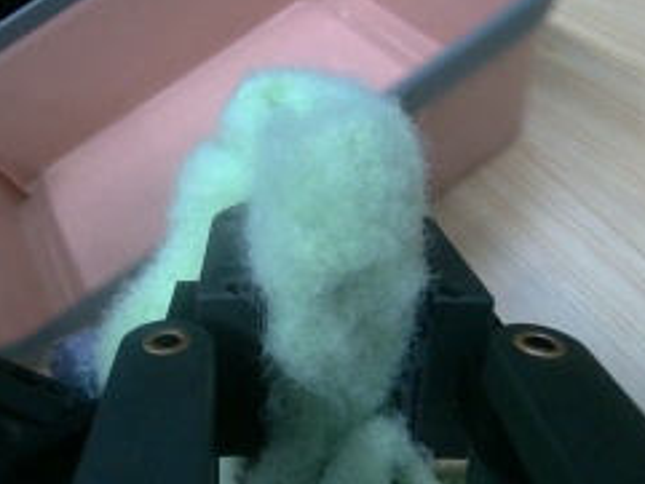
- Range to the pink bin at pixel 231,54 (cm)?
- 35.7 cm
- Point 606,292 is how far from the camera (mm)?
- 236 mm
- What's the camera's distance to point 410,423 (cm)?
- 8.6 cm
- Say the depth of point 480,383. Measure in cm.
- 7.8 cm
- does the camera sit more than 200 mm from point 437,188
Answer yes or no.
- yes
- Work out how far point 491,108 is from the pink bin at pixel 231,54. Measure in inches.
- 7.0 in
